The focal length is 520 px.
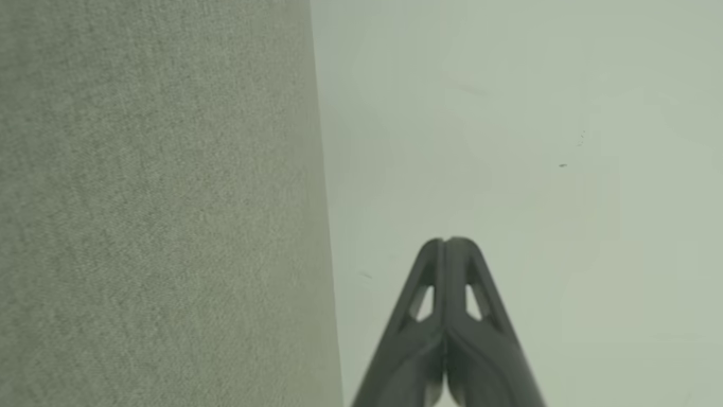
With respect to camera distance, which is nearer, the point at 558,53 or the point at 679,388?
the point at 558,53

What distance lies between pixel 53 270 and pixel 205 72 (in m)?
0.09

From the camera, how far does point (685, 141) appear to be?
53.2 centimetres

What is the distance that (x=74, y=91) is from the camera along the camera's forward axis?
14.7 centimetres

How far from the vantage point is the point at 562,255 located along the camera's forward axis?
631mm

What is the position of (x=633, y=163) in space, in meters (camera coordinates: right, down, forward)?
(0.306, -0.045, 0.558)

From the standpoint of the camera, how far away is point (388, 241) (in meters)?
0.68

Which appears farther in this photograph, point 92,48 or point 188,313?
point 188,313

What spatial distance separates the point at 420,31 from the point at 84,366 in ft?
1.54

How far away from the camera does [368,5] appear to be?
1.789 feet

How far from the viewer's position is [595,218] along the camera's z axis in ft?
1.96

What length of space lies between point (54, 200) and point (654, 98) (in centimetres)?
55.3

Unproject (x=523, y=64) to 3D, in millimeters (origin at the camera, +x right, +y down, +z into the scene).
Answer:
(169, -148, 537)

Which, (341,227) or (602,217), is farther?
(341,227)

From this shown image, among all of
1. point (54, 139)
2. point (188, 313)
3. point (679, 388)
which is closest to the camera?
point (54, 139)

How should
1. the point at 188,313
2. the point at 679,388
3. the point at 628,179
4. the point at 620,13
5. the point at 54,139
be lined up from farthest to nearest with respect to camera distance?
the point at 679,388, the point at 628,179, the point at 620,13, the point at 188,313, the point at 54,139

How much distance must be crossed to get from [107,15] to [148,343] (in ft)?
0.34

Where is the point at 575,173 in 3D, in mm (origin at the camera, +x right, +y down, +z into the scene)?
(245, -35, 579)

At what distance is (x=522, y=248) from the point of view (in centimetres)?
64.0

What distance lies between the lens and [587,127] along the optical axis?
55.1cm

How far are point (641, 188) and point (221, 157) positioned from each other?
20.31 inches

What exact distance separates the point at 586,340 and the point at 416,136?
0.36 meters

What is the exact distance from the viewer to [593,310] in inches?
25.76
